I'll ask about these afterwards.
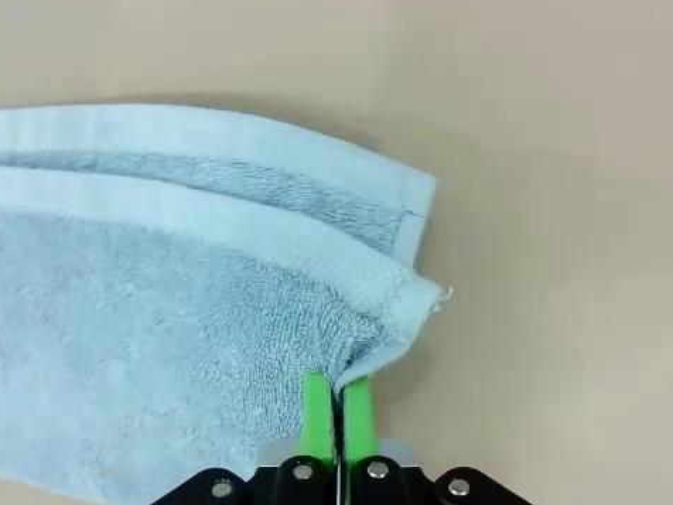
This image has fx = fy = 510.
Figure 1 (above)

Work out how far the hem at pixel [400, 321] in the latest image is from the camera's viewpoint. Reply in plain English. The scene depth at the hem at pixel [400, 321] in the latest image is 157 mm.
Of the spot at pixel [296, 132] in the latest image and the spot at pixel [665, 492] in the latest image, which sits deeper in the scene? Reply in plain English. Of the spot at pixel [296, 132] in the latest image and the spot at pixel [665, 492] in the latest image, the one farther from the camera is the spot at pixel [665, 492] in the latest image.
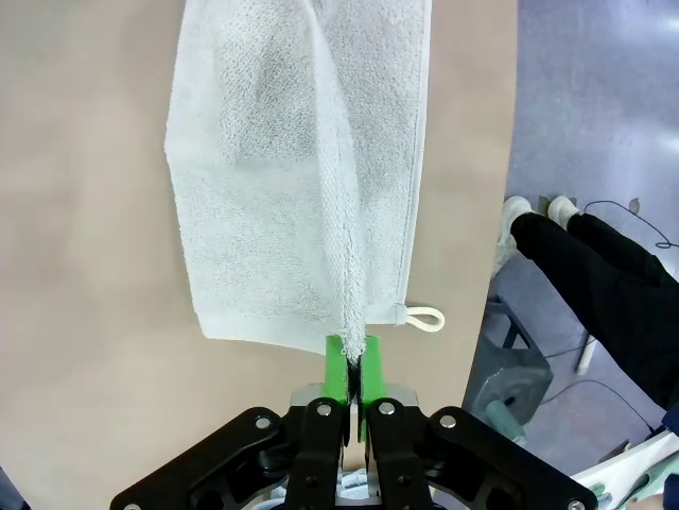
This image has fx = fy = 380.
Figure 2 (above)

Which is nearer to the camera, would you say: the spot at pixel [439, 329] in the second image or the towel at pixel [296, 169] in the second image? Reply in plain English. When the spot at pixel [439, 329] in the second image and the towel at pixel [296, 169] in the second image are compared by distance to the camera, the closer is the towel at pixel [296, 169] in the second image.
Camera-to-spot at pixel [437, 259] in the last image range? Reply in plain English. Along the camera's viewing axis, the spot at pixel [437, 259] in the last image is 294 mm out.
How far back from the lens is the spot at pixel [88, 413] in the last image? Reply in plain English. The photo places the spot at pixel [88, 413] in the last image at a depth of 303 mm.
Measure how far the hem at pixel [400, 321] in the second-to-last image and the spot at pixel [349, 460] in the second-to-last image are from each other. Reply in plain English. As the crow flies, the hem at pixel [400, 321] in the second-to-last image to the spot at pixel [349, 460] in the second-to-last image is 55 mm.
